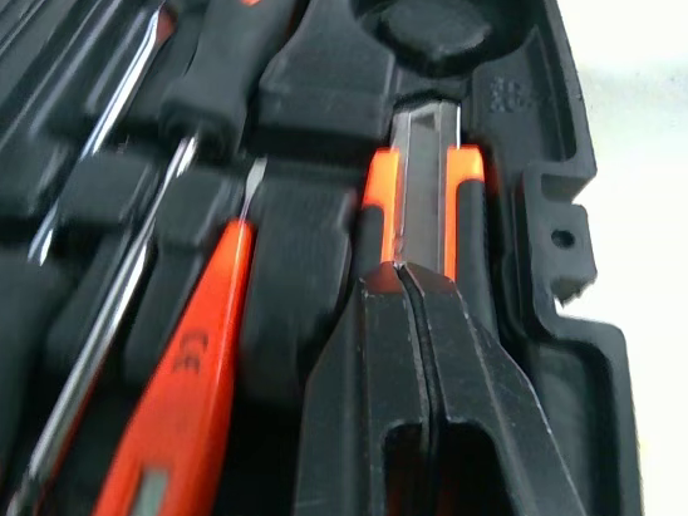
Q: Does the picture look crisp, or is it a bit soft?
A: It looks a bit soft, with much of the scene blurry.
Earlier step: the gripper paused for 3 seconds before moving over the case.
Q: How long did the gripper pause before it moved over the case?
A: 3 seconds
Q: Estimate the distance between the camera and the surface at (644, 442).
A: 10.0 centimeters.
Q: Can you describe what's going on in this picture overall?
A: A black molded case holds several items in fitted slots, including one with a translucent-looking window in its red-orange handle and a thin metal tip. Dark gripper fingers reach in from the bottom, in front of an orange, black and silver item. A pale surface shows along the right side.
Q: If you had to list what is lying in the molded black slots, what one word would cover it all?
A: Tools
